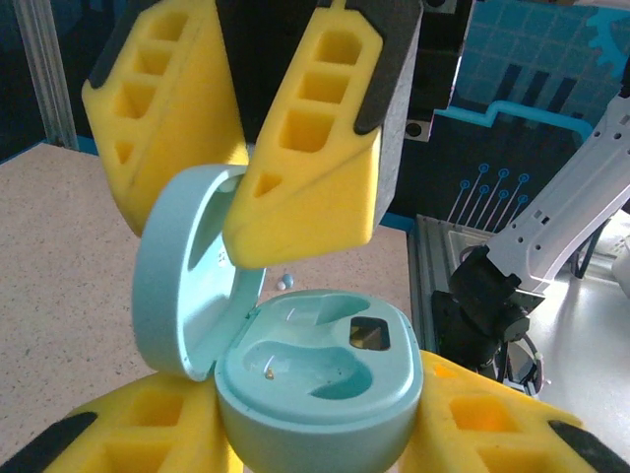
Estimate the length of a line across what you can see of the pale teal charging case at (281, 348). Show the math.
Actual size: about 5.6 cm
Opposite edges: (146, 224), (398, 456)
Apparent size = sqrt((398 - 146)^2 + (456 - 224)^2) = 343 px
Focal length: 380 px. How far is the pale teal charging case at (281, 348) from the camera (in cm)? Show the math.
Depth = focal length * actual size / apparent size = 380 * 5.6 / 343 = 6.2 cm
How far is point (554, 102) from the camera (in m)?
0.60
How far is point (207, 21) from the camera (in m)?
0.10
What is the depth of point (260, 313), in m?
0.09
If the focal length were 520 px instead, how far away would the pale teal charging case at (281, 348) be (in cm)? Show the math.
Depth = focal length * actual size / apparent size = 520 * 5.6 / 343 = 8.5 cm
